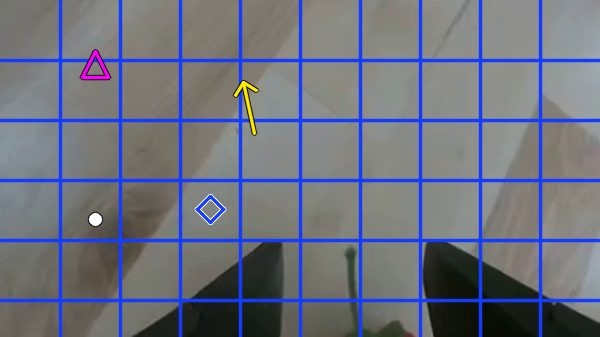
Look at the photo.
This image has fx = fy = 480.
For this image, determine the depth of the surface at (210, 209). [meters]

It's about 0.132 meters away.

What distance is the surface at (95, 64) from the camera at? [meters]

0.129 meters or so.

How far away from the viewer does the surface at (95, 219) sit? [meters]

I'd estimate 0.124 meters.

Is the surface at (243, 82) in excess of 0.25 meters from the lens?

no

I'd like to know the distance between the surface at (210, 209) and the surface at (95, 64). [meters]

Roughly 0.049 meters.

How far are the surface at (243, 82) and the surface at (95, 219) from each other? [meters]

Straight line: 0.055 meters.

